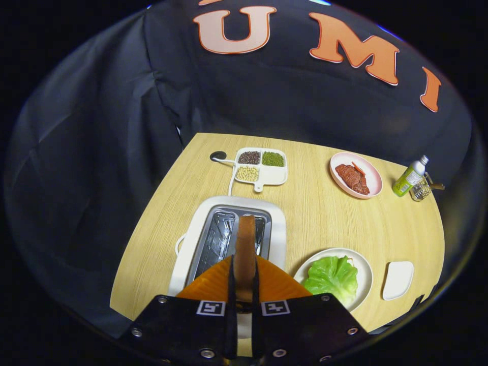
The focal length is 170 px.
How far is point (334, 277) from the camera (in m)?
0.236
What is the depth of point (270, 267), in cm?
11.8
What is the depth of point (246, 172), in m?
0.454
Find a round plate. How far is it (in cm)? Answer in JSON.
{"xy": [362, 272], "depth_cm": 25.2}
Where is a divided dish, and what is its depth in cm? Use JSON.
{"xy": [273, 175], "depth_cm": 44.6}
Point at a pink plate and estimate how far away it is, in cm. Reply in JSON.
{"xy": [372, 175], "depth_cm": 46.1}
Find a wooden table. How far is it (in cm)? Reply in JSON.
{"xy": [321, 218], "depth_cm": 37.2}
